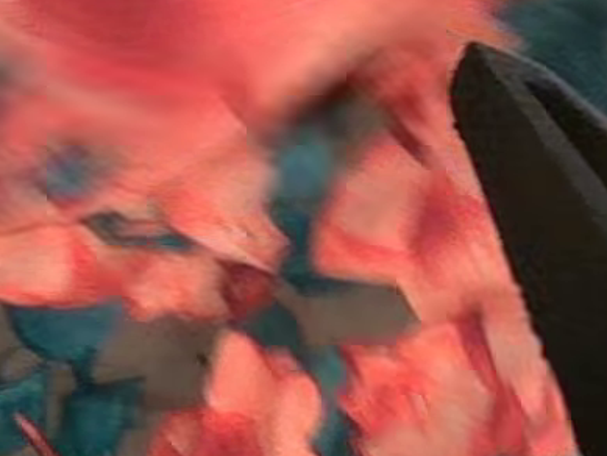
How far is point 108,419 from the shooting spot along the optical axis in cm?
41.7

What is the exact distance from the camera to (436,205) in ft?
1.33

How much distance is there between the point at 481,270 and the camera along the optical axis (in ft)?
1.34

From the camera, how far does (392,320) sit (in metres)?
0.41

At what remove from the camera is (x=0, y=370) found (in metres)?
0.41

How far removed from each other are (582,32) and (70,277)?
21.5 centimetres

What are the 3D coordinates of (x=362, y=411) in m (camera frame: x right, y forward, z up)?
(0.020, 0.412, -0.070)

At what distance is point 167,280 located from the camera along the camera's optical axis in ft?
1.35

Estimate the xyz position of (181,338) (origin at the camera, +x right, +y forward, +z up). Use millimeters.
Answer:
(-51, 415, -45)

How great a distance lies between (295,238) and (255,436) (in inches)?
3.19

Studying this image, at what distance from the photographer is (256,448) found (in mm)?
415

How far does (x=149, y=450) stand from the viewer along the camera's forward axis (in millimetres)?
418

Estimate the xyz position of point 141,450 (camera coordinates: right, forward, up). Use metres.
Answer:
(-0.068, 0.418, -0.091)

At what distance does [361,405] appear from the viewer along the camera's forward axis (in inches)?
16.24
